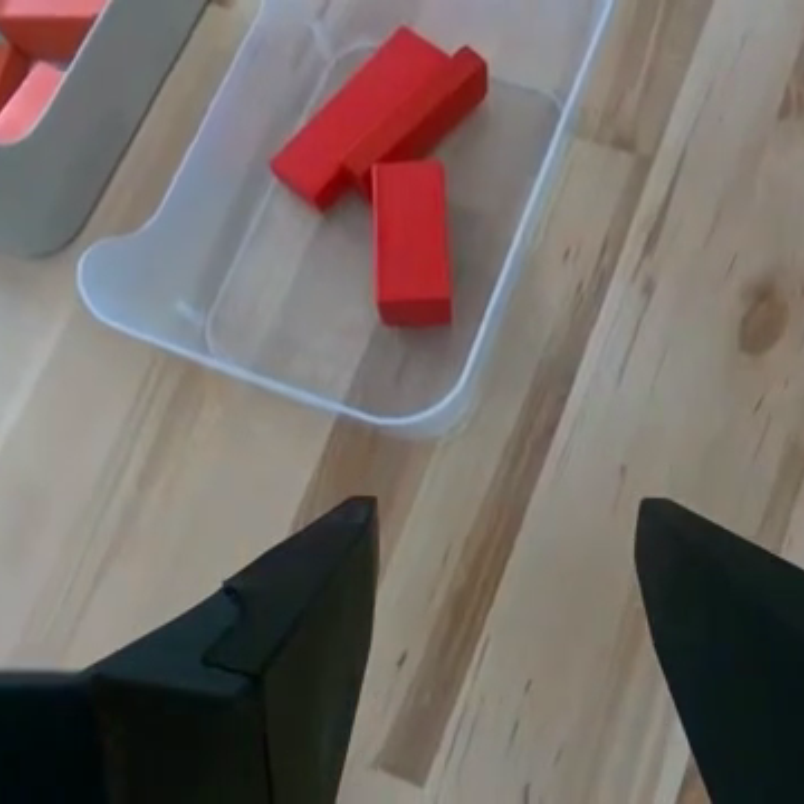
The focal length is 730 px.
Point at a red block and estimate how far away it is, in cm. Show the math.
Pixel: (412, 208)
Endpoints: (410, 164), (415, 324)
Size in the image = sqrt((415 - 410)**2 + (324 - 164)**2) = 160 px
Actual size ~ 6.6 cm
Depth = focal length * actual size / size in the image = 730 * 6.6 / 160 = 30.1 cm
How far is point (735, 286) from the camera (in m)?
0.311
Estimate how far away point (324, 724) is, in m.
0.074
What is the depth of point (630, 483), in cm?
29.5
